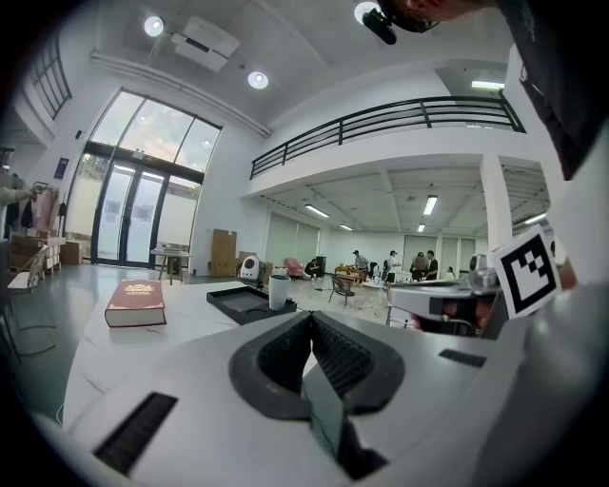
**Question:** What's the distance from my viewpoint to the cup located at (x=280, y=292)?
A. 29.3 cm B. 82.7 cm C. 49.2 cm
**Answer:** C.

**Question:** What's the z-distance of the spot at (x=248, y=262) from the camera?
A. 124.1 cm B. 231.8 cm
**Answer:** B.

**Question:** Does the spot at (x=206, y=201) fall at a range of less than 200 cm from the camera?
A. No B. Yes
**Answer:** A.

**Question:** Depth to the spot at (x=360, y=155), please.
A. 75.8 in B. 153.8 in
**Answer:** A.

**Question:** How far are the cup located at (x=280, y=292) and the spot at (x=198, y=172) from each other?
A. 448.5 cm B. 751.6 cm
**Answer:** A.

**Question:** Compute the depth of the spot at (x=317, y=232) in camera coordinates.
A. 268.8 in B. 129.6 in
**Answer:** A.

